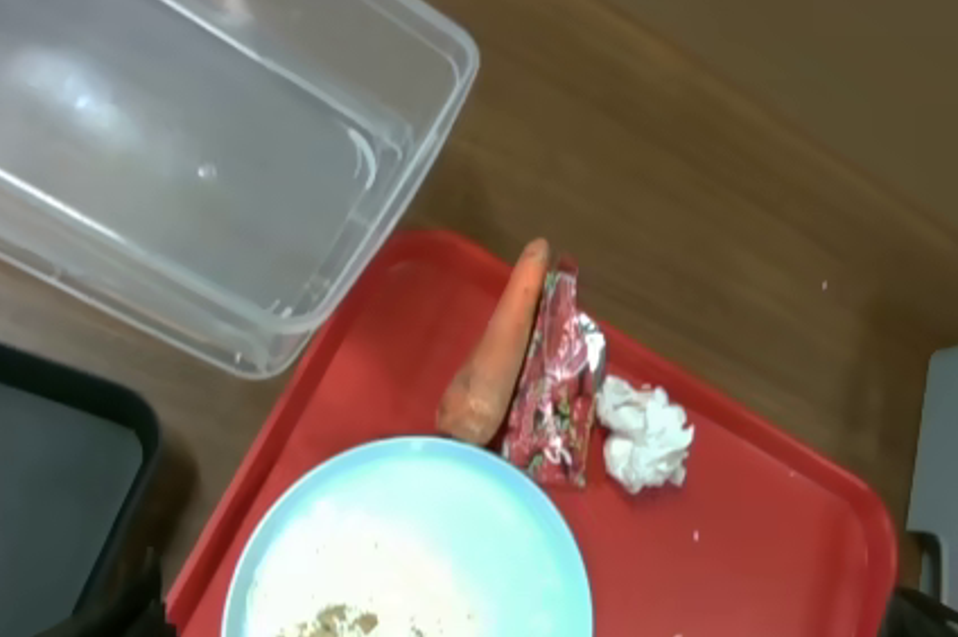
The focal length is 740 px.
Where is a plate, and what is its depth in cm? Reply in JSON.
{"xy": [407, 615], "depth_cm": 36.6}
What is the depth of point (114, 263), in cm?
31.9
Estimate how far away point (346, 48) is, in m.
0.40
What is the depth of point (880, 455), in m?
0.54
